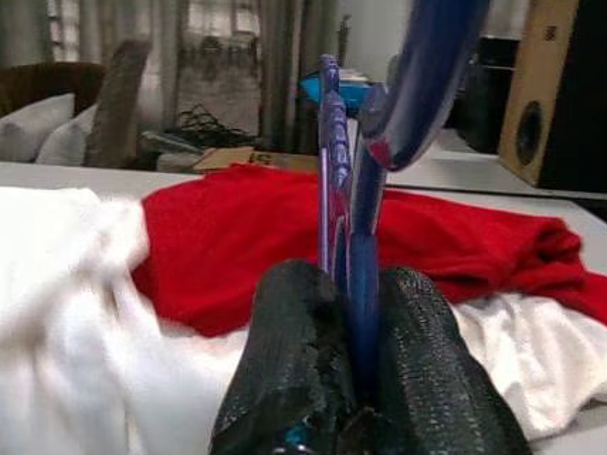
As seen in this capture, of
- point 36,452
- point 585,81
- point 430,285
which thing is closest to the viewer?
point 430,285

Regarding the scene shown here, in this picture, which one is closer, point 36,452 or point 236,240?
point 36,452

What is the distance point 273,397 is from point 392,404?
1.3 cm

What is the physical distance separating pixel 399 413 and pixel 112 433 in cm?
22.9

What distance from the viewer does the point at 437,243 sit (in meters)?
0.38

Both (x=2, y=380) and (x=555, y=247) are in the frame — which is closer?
(x=2, y=380)

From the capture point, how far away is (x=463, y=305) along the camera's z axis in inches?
14.98

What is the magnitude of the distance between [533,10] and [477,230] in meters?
0.85

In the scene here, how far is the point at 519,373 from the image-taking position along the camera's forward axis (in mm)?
353

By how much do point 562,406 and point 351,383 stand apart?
1.095 feet

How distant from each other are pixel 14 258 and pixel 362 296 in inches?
11.52

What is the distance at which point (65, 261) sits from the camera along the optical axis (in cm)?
30.8

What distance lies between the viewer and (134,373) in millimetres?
276

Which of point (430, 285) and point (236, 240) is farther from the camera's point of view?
point (236, 240)

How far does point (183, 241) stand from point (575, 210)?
702mm

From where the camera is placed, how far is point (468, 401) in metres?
0.06

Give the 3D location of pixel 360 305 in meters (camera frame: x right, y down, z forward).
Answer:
(0.008, 0.011, 0.079)

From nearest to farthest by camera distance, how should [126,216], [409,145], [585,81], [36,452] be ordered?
[409,145] < [36,452] < [126,216] < [585,81]

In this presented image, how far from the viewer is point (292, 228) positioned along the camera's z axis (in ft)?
1.25

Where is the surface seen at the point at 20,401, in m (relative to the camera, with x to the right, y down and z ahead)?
(-0.130, 0.080, 0.263)

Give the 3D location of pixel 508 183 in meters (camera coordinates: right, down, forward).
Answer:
(0.353, -0.075, 1.008)

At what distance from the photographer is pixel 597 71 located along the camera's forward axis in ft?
3.00

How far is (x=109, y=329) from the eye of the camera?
0.947 ft
